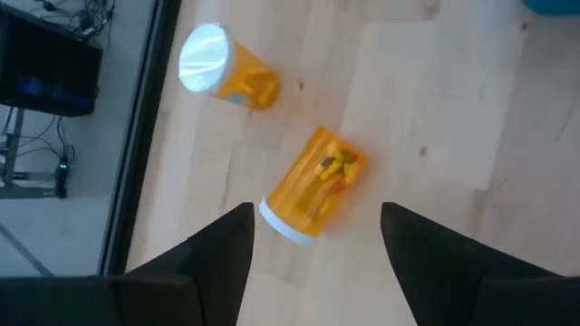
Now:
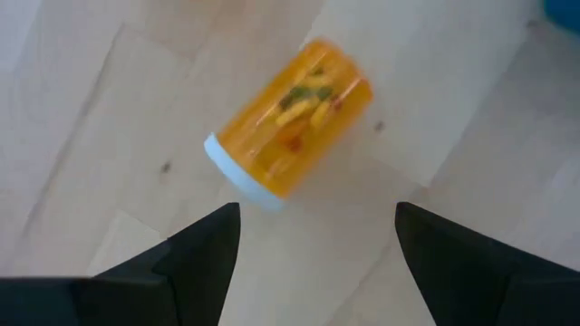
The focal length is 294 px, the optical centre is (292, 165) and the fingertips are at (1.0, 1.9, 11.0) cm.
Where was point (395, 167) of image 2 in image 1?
[448, 179]
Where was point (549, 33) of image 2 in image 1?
[546, 25]
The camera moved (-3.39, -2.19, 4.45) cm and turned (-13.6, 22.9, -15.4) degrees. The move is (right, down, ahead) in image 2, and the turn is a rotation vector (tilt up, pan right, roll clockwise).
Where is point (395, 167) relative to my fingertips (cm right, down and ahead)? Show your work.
Same point in image 1: (448, 179)
Lens distortion: small
Without the rotation = (448, 179) rotated by (13.6, -22.9, 15.4) degrees = (320, 133)
Disparity in x = 320 − 395 = -75 px
Pixels from centre = 320 − 292 = 28 px
Depth = (focal length × move right − pixels from centre × move ahead) ÷ disparity = (294 × (-3.39) − 28 × 4.45) ÷ (-75) = (-996.66 − 124.6) ÷ (-75) = -1121.26 ÷ (-75) = 15.0 cm
Right of the camera = (x − centre x) × depth ÷ focal length = (395 − 292) × 15.0 ÷ 294 = 5.3 cm
Down from the camera = (y − centre y) × depth ÷ focal length = (167 − 165) × 15.0 ÷ 294 = 0.1 cm
Offset = (right, down, depth) − fingertips = (5.3, 0.1, 15.0) − (1.0, 1.9, 11.0) = (4.3, -1.8, 4.0) cm
If I closed now, would that point be between the fingertips? no
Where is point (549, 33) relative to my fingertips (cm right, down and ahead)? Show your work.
Same point in image 1: (546, 25)
Lens distortion: small
Without the rotation = (546, 25) rotated by (13.6, -22.9, 15.4) degrees = (433, 28)
Disparity in x = 433 − 549 = -116 px
Pixels from centre = 433 − 292 = 141 px
Depth = (focal length × move right − pixels from centre × move ahead) ÷ disparity = (294 × (-3.39) − 141 × 4.45) ÷ (-116) = (-996.66 − 627.45) ÷ (-116) = -1624.11 ÷ (-116) = 14.0 cm
Right of the camera ≈ 12.4 cm
Down from the camera ≈ -6.3 cm
Offset = (right, down, depth) − fingertips = (12.4, -6.3, 14.0) − (1.0, 1.9, 11.0) = (11.4, -8.2, 3.0) cm
If I closed now, would that point be between the fingertips? no
